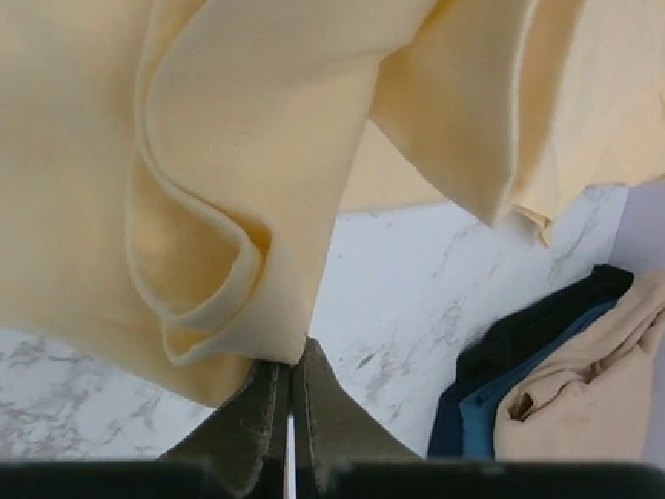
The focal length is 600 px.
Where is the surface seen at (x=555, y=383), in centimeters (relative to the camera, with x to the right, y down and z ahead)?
(16.0, 9.6, 43.6)

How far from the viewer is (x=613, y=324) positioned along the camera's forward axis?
492mm

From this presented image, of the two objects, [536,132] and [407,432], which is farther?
[407,432]

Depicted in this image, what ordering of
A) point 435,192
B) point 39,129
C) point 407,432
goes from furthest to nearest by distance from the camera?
point 407,432 → point 435,192 → point 39,129

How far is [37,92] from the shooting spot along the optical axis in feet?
0.557

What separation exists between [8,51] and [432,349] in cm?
32.4

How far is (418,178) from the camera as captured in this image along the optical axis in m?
0.319

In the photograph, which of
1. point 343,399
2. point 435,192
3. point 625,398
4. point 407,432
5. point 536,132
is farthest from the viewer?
point 625,398

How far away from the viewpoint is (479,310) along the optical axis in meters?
0.444

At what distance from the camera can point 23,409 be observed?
0.214m

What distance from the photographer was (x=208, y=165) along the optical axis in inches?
4.90

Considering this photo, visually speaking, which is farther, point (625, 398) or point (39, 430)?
point (625, 398)

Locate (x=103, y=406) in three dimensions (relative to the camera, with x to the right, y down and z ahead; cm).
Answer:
(-9.4, 6.4, 23.9)

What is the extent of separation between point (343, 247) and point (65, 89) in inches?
6.55

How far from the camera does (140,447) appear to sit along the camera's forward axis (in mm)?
261

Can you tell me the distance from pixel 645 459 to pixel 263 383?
0.642 metres

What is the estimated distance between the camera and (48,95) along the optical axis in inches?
6.75

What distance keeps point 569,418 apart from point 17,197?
406 millimetres

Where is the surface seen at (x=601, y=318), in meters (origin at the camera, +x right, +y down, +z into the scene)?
(0.219, 0.057, 0.498)

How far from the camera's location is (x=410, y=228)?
1.129ft

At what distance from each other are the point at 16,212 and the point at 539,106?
5.94 inches

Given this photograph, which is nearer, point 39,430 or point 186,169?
point 186,169

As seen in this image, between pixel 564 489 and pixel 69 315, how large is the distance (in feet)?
0.622
